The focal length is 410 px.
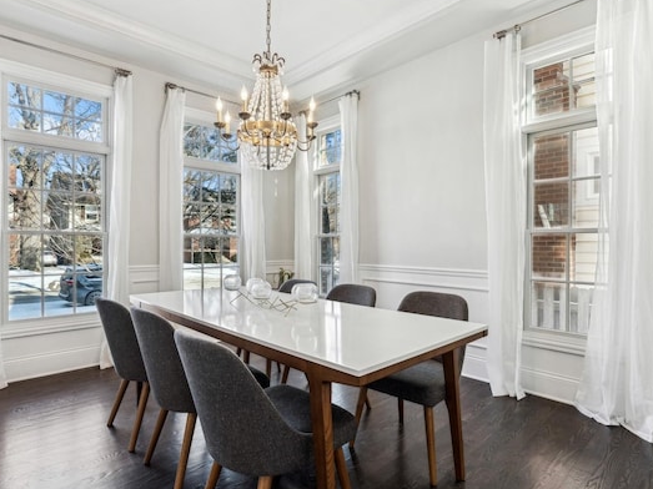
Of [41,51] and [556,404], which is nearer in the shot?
[556,404]

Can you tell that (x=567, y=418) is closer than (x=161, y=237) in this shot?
Yes

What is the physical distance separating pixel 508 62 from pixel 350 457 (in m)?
3.00

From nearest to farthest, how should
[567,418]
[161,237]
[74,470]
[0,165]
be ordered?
[74,470]
[567,418]
[0,165]
[161,237]

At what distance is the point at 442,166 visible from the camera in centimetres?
373

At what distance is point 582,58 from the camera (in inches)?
118

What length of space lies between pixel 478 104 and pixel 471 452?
8.76 feet

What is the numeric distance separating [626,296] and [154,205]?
4080 millimetres

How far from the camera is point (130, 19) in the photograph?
138 inches

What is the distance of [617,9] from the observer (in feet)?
8.62

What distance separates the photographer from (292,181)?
17.8 ft

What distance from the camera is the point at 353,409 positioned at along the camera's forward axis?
283 cm

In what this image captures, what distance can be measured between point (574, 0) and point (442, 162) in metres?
1.45

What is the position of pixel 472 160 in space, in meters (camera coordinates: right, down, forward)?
(1.25, -0.72, 3.51)

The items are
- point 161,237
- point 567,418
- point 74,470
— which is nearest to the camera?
point 74,470

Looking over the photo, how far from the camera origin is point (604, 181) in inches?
107

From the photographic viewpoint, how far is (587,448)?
231 cm

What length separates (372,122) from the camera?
14.2ft

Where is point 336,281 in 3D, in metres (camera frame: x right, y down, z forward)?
(0.12, 0.44, 4.89)

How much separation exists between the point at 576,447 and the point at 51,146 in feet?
15.1

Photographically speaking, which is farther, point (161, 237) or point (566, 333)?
point (161, 237)

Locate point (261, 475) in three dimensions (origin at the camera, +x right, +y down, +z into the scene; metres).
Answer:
(-0.22, 0.78, 1.35)

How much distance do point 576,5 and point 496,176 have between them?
50.4 inches
